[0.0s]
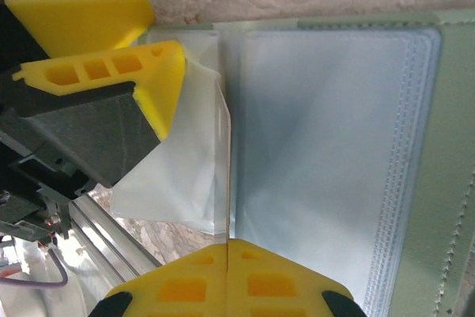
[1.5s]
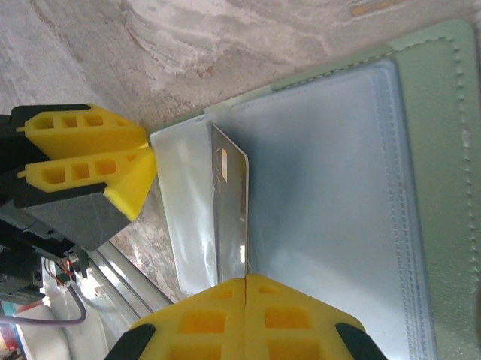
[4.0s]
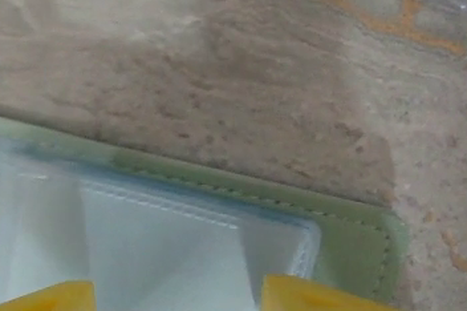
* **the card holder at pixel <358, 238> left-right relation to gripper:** right
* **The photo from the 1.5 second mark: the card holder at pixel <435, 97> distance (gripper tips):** 7.8 centimeters
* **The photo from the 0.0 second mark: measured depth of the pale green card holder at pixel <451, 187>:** 8.6 centimeters
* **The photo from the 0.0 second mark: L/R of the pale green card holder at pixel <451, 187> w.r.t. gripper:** right
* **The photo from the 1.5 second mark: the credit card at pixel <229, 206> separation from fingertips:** 4.4 centimeters
